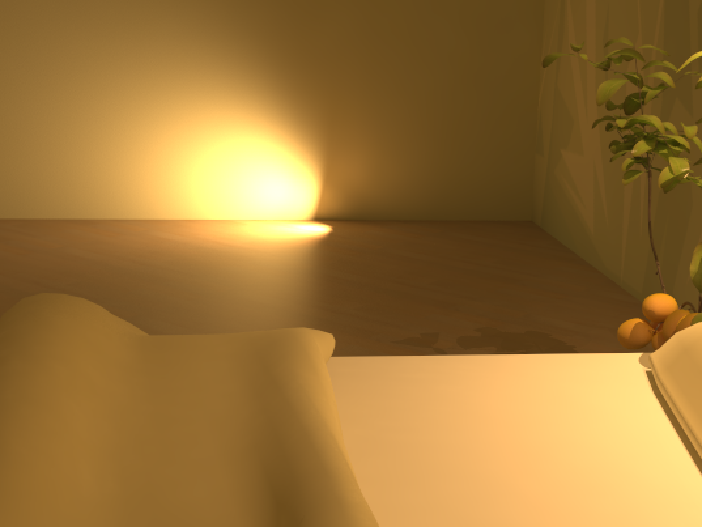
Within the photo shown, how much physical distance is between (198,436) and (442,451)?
11.6 inches

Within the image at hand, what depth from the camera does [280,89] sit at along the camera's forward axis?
4430 millimetres

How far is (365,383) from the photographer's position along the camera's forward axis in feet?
5.33

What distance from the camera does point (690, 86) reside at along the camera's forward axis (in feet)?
10.4

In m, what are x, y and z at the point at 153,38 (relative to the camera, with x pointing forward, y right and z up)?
(4.32, -0.74, 0.84)

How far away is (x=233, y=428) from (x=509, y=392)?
44 centimetres

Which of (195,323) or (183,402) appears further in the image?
(195,323)

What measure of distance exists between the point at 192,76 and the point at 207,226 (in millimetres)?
574

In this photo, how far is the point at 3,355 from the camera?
1.37 meters

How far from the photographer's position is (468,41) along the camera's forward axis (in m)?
4.48

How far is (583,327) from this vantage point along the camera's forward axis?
3255mm

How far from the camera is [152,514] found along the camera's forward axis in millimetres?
1137

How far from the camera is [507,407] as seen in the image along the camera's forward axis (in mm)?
1551

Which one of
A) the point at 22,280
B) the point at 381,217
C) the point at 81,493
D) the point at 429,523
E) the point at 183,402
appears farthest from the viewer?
the point at 381,217

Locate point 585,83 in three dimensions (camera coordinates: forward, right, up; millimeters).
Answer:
(4022, 817, 630)

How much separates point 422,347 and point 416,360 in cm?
132

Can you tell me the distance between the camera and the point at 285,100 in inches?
175

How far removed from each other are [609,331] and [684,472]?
1.89 metres

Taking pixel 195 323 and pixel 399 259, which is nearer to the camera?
pixel 195 323

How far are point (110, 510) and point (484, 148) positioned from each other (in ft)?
11.8

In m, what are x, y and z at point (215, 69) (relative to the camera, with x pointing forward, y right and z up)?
(4.38, -0.52, 0.74)

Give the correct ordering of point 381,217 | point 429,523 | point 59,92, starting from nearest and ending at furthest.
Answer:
1. point 429,523
2. point 59,92
3. point 381,217
